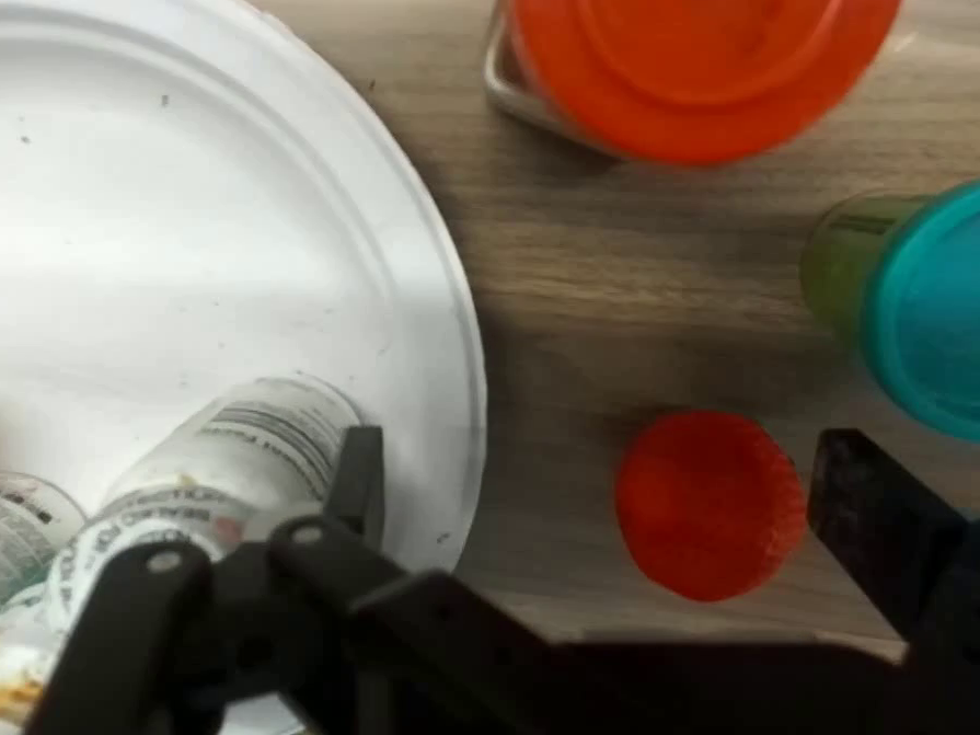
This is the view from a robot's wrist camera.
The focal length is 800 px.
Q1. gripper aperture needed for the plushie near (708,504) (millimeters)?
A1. Best guess: 43 mm.

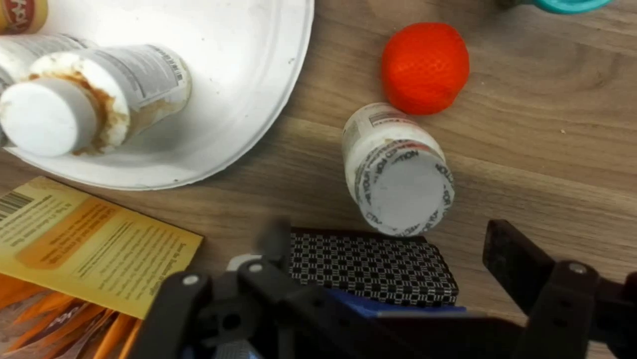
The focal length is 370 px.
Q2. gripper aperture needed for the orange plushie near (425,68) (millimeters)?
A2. Best guess: 43 mm.

